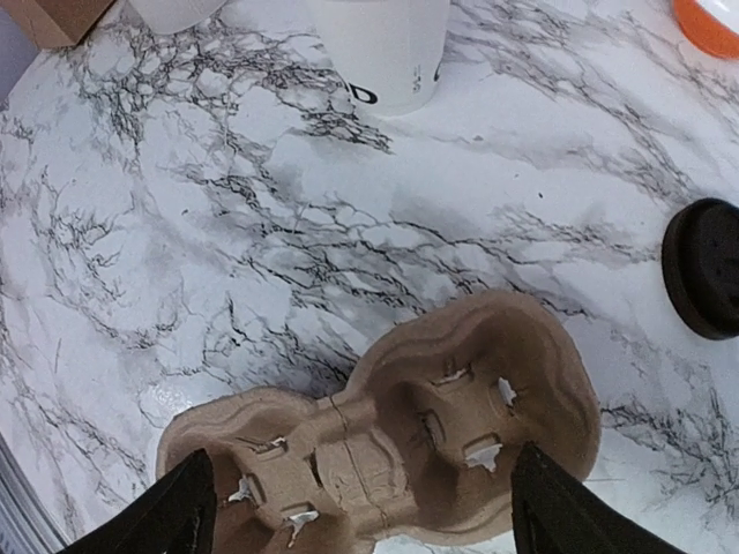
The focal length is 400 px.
1. With x right, y down, z forward as the camera axes, give the position of the black lid relative to the gripper's fingertips in centimetres.
19.5, -7.3, 7.7
2. What translation vector, in centimetres, points from the camera to the brown pulp cup carrier? Axes: x right, y down, z forward.
2.2, 8.1, 16.7
